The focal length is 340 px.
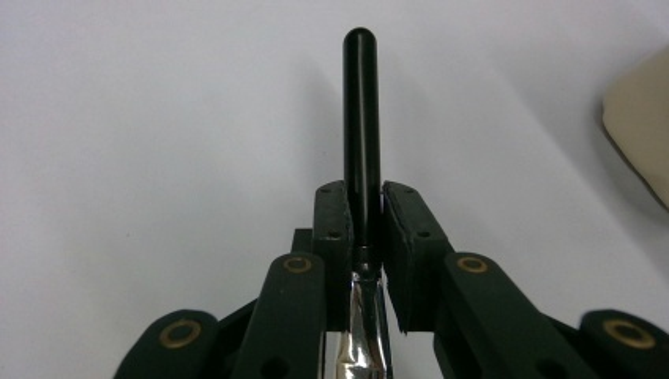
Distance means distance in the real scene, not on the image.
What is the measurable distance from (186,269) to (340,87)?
10.1cm

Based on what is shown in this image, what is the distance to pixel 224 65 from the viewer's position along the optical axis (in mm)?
154

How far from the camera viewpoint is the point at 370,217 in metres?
0.09

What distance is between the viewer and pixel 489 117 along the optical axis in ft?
0.53

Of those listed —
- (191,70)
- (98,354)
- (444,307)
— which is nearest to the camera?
(444,307)

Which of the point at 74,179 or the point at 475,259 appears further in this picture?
the point at 74,179

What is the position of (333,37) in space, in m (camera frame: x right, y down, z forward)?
(0.000, -0.072, 0.162)

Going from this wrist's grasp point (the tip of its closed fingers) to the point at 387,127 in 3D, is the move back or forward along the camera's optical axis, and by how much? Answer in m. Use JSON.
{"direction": "forward", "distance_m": 0.042}

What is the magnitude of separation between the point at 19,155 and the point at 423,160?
0.17 metres

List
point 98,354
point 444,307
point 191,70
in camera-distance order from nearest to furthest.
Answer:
point 444,307 < point 98,354 < point 191,70

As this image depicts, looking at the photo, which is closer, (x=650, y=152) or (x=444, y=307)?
(x=444, y=307)

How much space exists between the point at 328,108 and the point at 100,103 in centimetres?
9.8

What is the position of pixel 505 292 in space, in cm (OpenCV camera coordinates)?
(3.0, 1.8, 6.0)

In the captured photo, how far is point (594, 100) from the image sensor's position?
16.7 cm

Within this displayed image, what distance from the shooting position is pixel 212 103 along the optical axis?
15.0cm

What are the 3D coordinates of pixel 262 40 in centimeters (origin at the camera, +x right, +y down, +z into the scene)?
(-3.3, -6.9, 15.9)

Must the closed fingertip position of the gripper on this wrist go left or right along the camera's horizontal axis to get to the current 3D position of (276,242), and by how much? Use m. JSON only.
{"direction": "left", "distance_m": 0.032}

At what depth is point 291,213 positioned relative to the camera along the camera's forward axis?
142 mm

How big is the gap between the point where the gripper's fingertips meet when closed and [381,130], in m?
0.05

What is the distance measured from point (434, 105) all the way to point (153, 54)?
129mm

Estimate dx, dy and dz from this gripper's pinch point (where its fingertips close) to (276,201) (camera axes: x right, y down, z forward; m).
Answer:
(-0.033, -0.002, 0.031)

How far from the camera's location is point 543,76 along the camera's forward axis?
0.549 feet

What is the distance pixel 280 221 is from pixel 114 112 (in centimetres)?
8.5

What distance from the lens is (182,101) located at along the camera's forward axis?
149mm

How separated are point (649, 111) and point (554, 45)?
56mm

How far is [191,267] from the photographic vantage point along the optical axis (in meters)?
0.14
